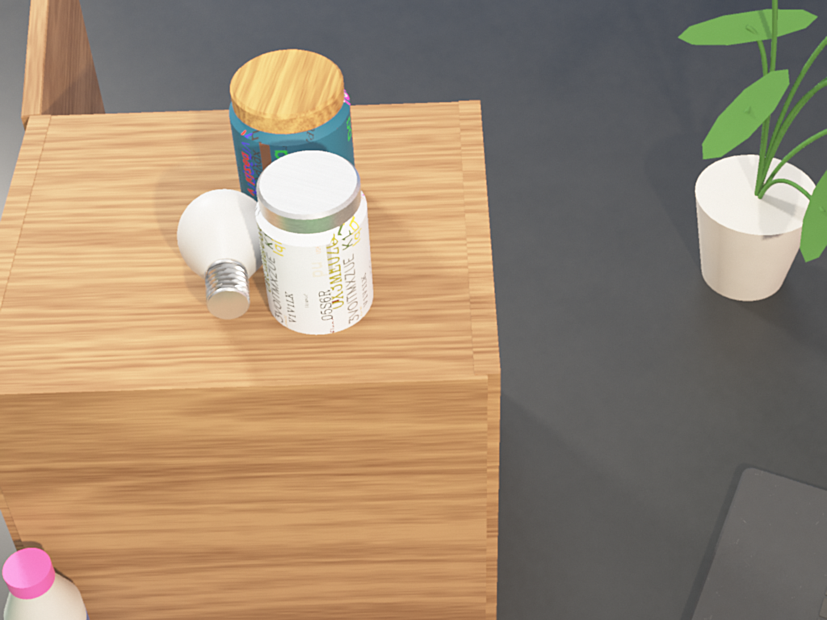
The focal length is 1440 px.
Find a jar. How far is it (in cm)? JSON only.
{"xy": [314, 242], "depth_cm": 79.4}
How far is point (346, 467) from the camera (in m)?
0.88
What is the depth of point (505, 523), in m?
1.10
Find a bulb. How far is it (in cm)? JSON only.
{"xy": [222, 249], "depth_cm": 84.3}
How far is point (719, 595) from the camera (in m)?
1.04
